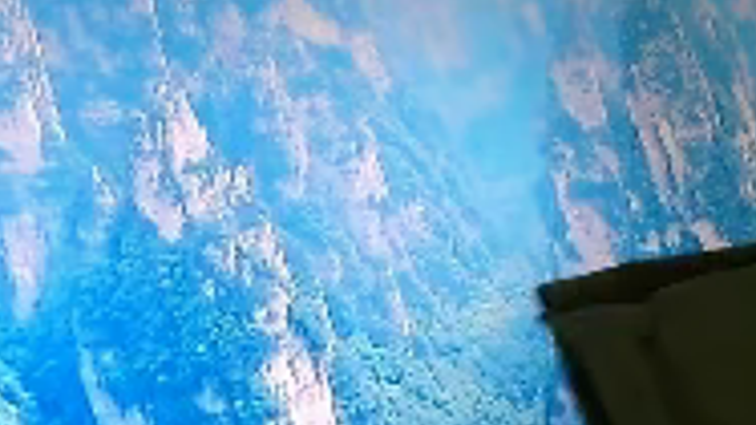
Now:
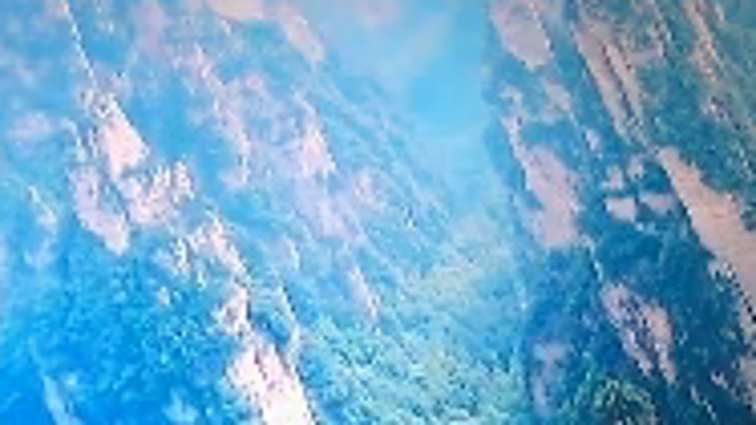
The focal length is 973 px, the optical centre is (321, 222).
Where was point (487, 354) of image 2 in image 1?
[511, 390]
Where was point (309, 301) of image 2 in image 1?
[347, 315]
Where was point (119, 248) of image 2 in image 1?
[171, 237]
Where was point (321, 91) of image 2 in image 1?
[383, 120]
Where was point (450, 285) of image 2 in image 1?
[484, 320]
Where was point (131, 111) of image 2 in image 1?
[200, 110]
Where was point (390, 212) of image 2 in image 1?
[435, 243]
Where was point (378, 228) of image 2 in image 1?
[422, 257]
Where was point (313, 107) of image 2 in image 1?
[374, 134]
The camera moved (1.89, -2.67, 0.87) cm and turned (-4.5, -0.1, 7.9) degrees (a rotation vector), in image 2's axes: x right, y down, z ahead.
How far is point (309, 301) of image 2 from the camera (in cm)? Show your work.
Match in image 1: (347, 315)
Lens distortion: small
Corrected for the turn = (347, 315) rotated by (4.5, 0.1, -7.9) degrees = (356, 234)
Disparity in y = 234 - 301 = -67 px
Pixels from centre = 234 - 222 = 12 px
Depth = (focal length * move down - pixels from centre * move ahead) / disparity = (973 * (-2.67) - 12 * 0.87) / (-67) = (-2597.91 - 10.44) / (-67) = -2608.35 / (-67) = 38.9 cm
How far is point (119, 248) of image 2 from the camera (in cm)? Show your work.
Match in image 1: (171, 237)
Lens distortion: small
Corrected for the turn = (171, 237) rotated by (4.5, 0.1, -7.9) degrees = (171, 181)
Disparity in y = 181 - 248 = -67 px
Pixels from centre = 181 - 222 = -41 px
Depth = (focal length * move down - pixels from centre * move ahead) / disparity = (973 * (-2.67) - (-41) * 0.87) / (-67) = (-2597.91 - (-35.67)) / (-67) = -2562.24 / (-67) = 38.2 cm
